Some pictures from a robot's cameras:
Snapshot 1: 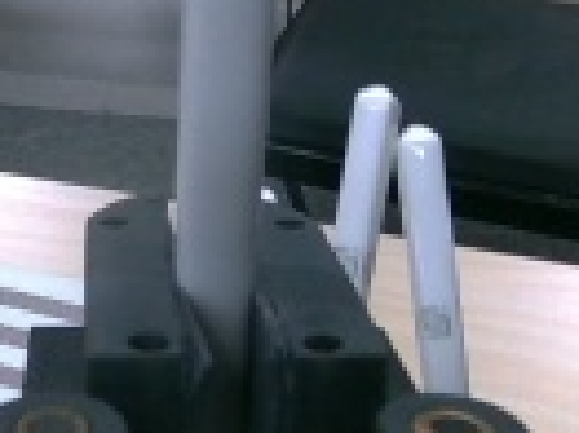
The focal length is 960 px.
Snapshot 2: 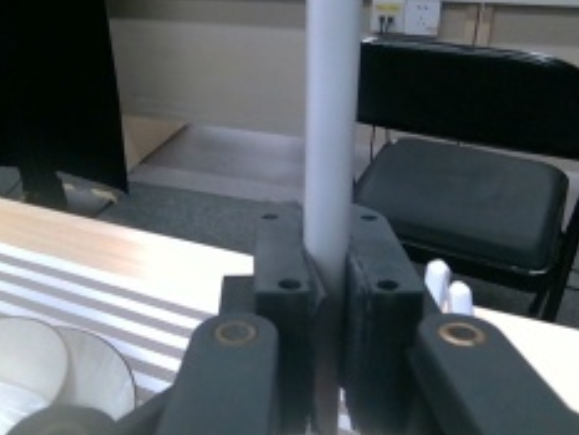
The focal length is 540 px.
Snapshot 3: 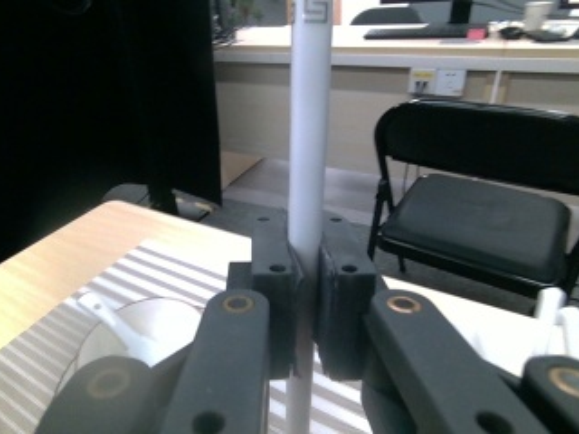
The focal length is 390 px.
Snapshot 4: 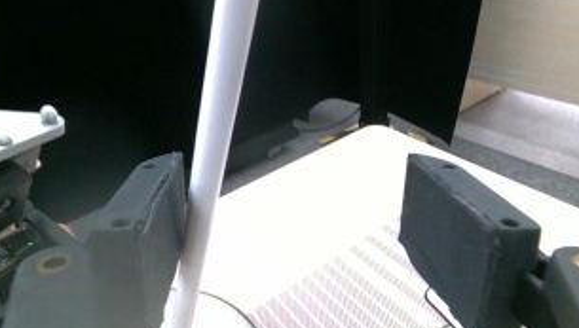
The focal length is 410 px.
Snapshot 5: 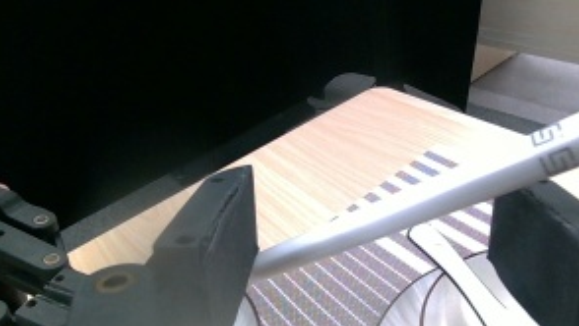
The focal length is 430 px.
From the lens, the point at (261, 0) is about 138 cm away.
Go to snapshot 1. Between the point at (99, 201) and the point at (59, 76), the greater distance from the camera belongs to the point at (59, 76).
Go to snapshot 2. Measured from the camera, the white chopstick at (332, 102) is 8 cm away.
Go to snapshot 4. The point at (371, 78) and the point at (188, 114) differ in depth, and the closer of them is the point at (188, 114).
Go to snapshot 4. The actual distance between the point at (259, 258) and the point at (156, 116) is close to 98 cm.
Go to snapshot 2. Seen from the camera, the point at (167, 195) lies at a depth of 192 cm.
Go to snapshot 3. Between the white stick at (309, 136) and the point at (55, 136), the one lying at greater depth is the point at (55, 136).
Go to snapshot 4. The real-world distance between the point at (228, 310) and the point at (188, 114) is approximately 110 cm.
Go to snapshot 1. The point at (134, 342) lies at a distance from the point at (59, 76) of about 192 cm.
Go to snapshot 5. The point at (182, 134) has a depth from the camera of 141 cm.
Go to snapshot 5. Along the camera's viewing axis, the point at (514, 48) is 151 cm out.
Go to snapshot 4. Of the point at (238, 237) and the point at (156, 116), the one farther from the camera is the point at (156, 116).
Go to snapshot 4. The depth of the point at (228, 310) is 32 cm.
